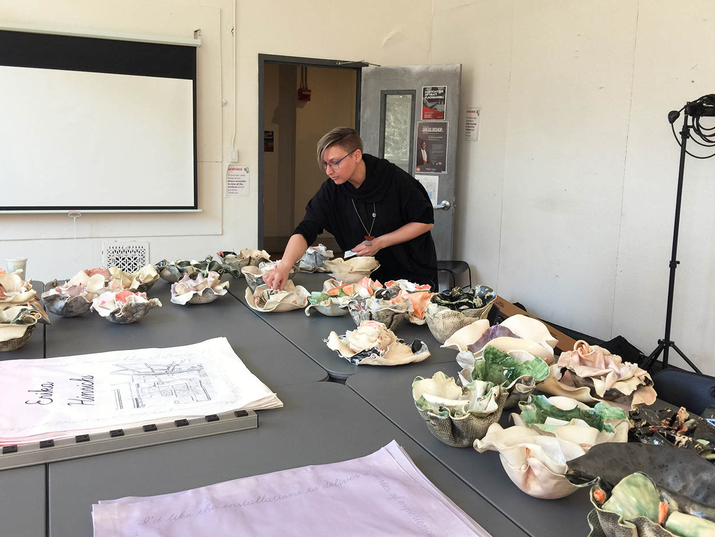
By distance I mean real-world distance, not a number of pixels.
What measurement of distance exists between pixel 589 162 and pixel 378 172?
1.75 metres

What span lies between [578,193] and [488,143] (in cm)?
104

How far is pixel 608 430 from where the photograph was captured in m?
0.99

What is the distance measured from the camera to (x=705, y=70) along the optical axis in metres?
3.13

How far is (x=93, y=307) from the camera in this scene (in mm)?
1847

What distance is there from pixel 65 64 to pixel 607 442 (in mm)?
4441

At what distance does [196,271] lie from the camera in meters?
2.26

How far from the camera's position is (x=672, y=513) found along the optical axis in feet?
2.11

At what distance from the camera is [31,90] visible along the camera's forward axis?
4039 millimetres

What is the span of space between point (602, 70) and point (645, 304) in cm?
151

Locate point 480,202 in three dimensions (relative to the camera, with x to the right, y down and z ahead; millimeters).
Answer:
(1041, -559, 4871)

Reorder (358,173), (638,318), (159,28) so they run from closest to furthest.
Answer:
(358,173) → (638,318) → (159,28)

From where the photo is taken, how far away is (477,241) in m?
4.95

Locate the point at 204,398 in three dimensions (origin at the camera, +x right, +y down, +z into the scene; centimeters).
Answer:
(-32, 27, 119)

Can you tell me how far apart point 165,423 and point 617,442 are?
2.50ft

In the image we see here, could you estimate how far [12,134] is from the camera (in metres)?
4.04

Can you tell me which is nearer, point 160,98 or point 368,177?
point 368,177

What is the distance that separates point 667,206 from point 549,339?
2.47 metres

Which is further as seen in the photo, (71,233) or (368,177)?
(71,233)

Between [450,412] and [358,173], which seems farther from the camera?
[358,173]

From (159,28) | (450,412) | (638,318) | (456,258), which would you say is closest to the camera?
(450,412)

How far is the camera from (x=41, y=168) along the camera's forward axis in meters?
4.15

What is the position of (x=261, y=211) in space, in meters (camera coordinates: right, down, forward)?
(-0.82, -0.49, 4.94)
